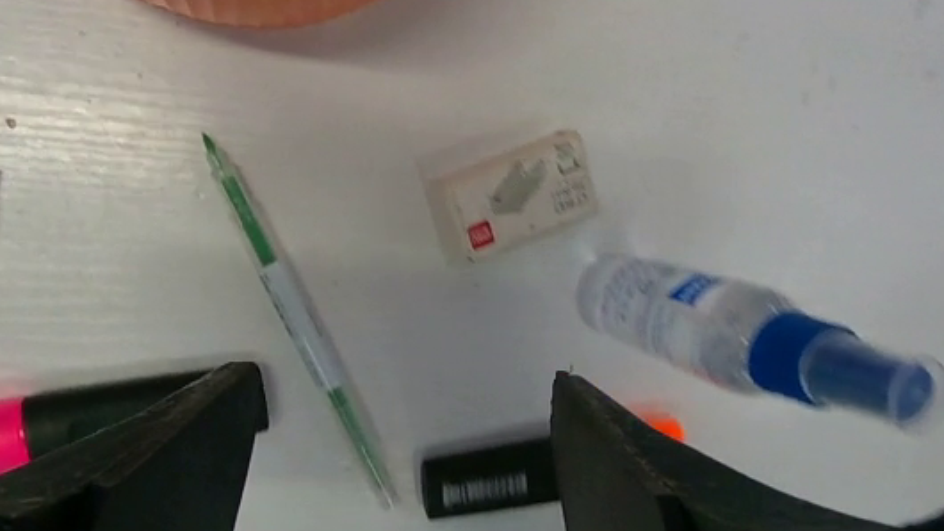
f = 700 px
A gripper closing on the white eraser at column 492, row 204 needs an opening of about 3.0 centimeters.
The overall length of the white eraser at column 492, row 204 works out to 5.5 centimeters.
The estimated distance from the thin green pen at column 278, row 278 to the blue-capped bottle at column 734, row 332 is 14.2 centimeters.
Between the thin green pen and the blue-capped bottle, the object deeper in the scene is the thin green pen.
